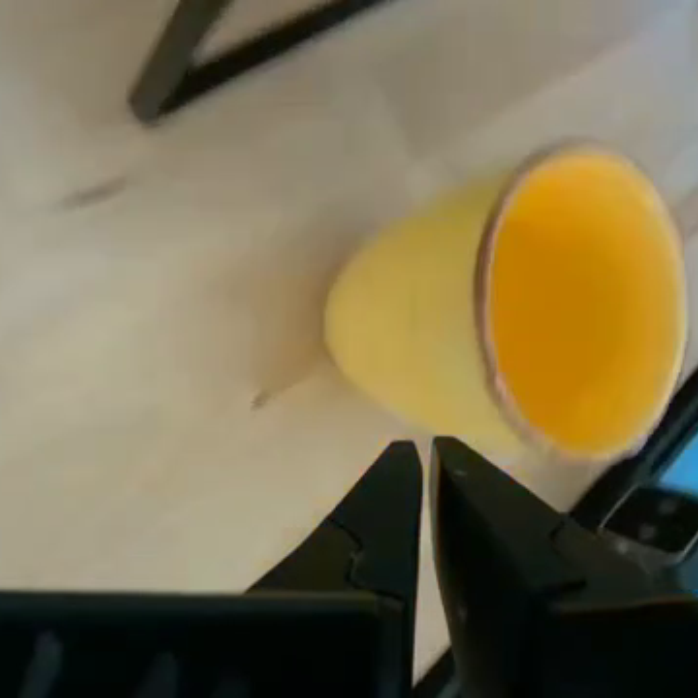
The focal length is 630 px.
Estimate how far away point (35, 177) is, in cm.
19.5
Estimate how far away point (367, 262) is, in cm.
22.1
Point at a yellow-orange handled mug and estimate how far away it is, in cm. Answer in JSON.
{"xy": [561, 299], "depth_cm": 20.3}
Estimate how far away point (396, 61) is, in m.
0.266
